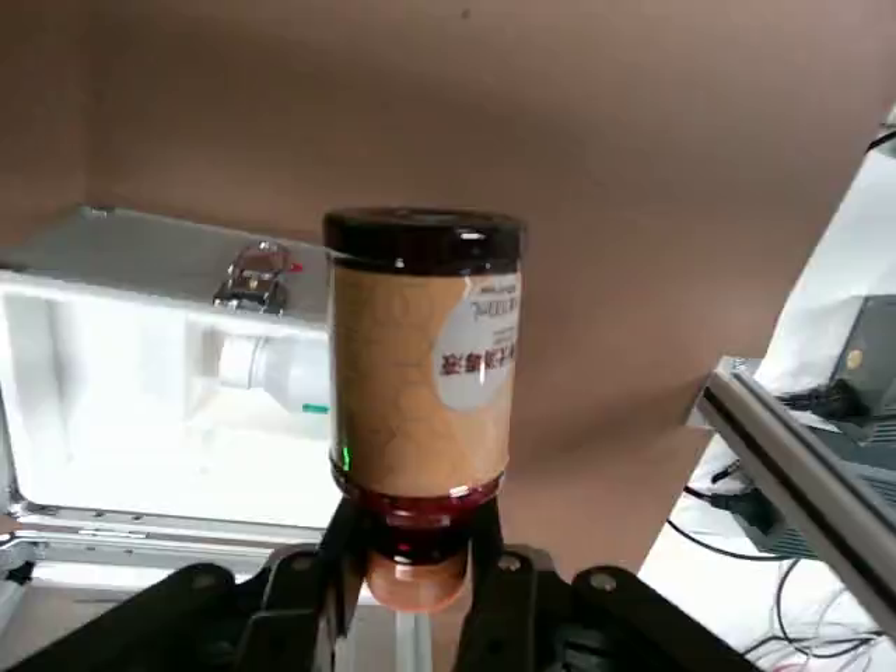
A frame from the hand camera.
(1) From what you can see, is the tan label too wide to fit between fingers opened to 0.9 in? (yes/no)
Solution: yes
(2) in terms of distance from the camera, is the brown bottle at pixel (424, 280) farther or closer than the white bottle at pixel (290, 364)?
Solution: closer
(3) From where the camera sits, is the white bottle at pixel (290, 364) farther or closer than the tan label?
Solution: farther
